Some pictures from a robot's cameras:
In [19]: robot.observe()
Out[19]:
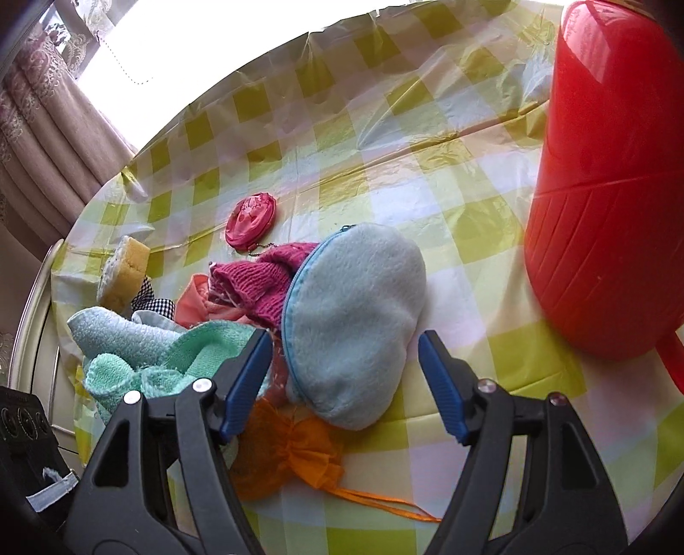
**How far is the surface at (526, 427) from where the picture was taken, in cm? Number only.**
6

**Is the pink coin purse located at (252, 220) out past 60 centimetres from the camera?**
nope

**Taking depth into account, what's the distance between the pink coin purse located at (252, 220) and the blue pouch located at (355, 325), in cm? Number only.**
20

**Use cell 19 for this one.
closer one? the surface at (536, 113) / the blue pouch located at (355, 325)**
blue pouch located at (355, 325)

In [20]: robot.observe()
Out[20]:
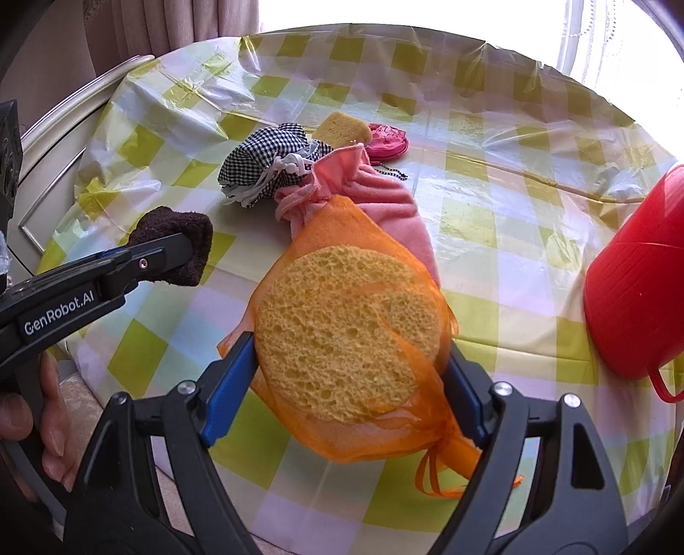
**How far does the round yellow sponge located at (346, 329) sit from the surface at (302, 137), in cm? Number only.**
19

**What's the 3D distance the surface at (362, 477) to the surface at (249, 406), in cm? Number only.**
8

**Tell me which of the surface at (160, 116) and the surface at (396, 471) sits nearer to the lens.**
surface at (396, 471)

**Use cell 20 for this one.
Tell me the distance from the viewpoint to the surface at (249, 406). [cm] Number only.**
14

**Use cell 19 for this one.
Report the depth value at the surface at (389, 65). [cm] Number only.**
29

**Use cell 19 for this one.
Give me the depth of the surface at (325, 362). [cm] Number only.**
12

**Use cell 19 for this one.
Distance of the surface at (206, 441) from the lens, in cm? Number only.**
5

